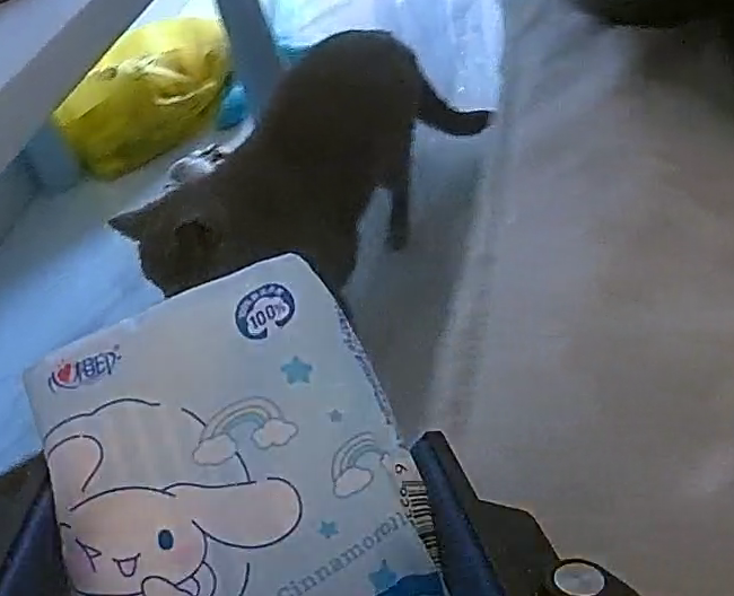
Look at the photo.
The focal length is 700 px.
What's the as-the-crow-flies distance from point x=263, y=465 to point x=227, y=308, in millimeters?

29 millimeters

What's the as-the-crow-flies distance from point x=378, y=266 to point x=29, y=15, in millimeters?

512 millimeters

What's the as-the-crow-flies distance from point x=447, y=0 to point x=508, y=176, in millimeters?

1126 millimeters

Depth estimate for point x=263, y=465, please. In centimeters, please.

10.0 centimeters

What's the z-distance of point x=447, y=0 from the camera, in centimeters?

129.3 centimeters

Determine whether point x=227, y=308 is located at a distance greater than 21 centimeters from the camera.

No

